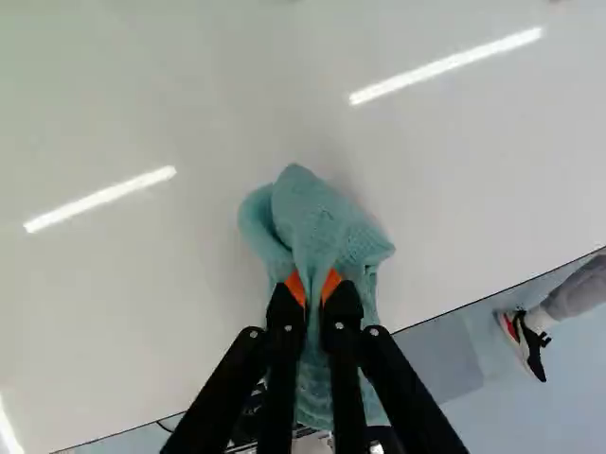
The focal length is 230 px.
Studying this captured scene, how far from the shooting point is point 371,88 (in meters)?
0.26

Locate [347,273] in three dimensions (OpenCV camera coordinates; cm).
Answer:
(2.9, 3.1, 18.2)

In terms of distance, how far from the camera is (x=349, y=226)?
0.637 ft

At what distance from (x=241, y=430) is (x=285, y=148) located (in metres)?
0.71

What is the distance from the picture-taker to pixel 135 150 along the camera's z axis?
0.27 meters

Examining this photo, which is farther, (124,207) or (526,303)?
(526,303)

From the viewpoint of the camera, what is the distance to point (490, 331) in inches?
41.42

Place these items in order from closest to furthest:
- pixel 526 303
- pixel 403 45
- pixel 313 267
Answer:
pixel 313 267 → pixel 403 45 → pixel 526 303

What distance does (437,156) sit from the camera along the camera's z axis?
10.38 inches

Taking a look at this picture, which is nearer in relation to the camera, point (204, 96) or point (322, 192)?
point (322, 192)

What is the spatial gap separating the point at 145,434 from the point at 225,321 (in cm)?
142.8

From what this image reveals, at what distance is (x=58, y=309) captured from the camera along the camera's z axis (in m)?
0.28

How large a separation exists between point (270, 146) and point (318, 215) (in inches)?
5.02

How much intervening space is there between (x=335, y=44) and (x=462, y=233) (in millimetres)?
265

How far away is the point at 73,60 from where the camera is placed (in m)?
0.26

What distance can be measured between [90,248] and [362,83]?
0.38 m

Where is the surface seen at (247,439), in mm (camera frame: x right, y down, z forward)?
(-155, 498, 544)

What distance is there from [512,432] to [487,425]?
152 millimetres

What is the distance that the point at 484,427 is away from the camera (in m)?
1.09

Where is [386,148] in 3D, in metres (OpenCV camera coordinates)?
(0.088, -0.102, 0.264)

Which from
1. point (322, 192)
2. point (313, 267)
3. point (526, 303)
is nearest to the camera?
point (313, 267)

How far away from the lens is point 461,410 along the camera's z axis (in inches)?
42.81

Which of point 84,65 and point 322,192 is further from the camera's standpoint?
point 84,65
